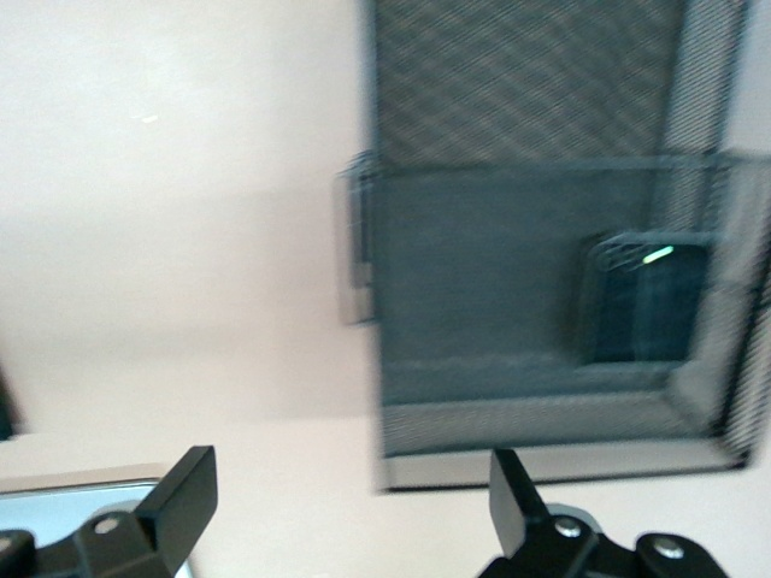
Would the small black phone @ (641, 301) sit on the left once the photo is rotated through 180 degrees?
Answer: yes
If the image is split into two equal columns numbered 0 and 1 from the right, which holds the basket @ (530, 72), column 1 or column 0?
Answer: column 0
